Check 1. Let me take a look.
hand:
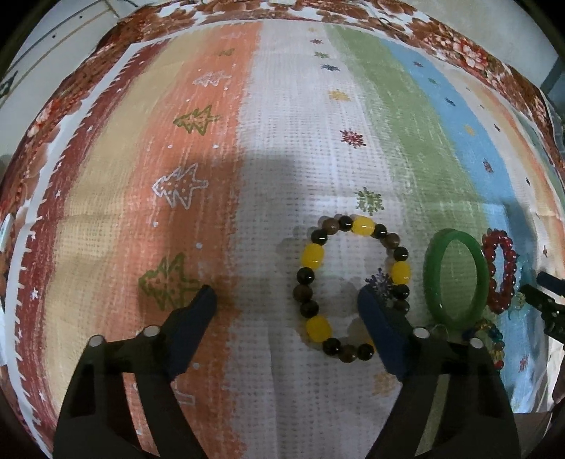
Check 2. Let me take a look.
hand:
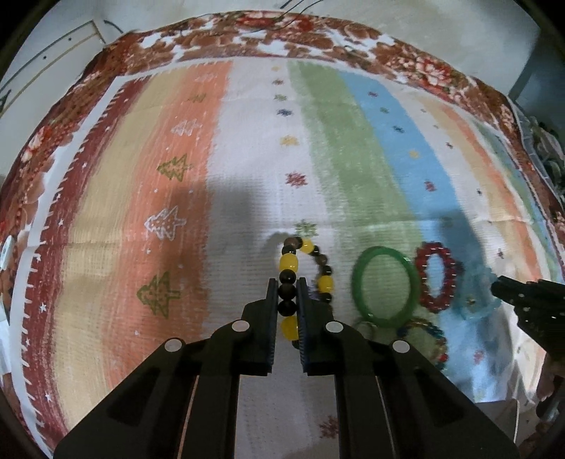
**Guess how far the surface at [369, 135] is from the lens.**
Close to 28 centimeters.

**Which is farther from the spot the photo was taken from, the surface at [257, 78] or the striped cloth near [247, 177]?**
The more distant is the surface at [257, 78].

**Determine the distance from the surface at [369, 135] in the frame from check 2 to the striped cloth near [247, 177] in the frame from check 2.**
Somewhere around 19 centimeters.

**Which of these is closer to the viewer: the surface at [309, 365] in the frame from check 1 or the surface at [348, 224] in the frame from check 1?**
the surface at [309, 365] in the frame from check 1

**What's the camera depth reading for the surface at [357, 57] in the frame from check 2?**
The surface at [357, 57] in the frame from check 2 sits about 47 centimeters away.

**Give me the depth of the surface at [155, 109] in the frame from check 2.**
Looks like 26 centimeters.

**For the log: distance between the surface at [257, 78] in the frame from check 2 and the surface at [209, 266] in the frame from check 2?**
~34 centimeters

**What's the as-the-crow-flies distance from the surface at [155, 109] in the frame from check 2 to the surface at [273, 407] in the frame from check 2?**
Somewhere around 40 centimeters.

